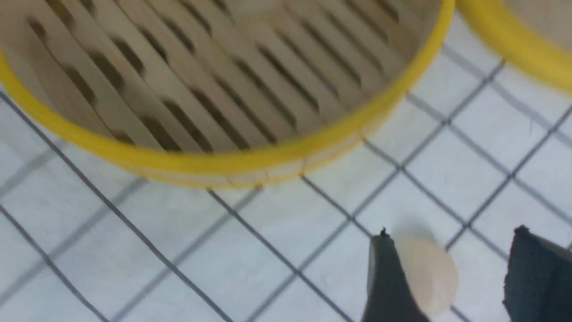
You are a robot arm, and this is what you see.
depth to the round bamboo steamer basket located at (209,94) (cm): 23.0
